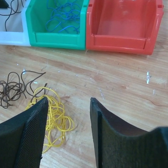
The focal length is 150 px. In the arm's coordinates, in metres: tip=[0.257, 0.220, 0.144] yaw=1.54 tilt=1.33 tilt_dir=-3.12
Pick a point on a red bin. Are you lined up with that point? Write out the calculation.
Red bin: pixel (120, 41)
Going straight down, the gripper lands at: (87, 125)
Gap right in the image: about 0.069 m
Gap up in the image: about 0.136 m
Image right, in the arm's axes = (cos(yaw), sin(yaw)) = (cos(1.54), sin(1.54)) = (0.031, 1.000)
Image up, in the arm's axes = (-sin(yaw), cos(yaw)) = (-1.000, 0.031)
Move = gap right * image right + gap up * image up = 0.069 * (0.031, 1.000) + 0.136 * (-1.000, 0.031) = (-0.134, 0.073) m
New position = tip + move = (0.257, 0.220) + (-0.134, 0.073) = (0.123, 0.293) m
Length of the move = sqrt((-0.134)^2 + 0.073^2) = 0.153 m
Lined up (within 0.02 m)? 0.153 >= 0.02, so no
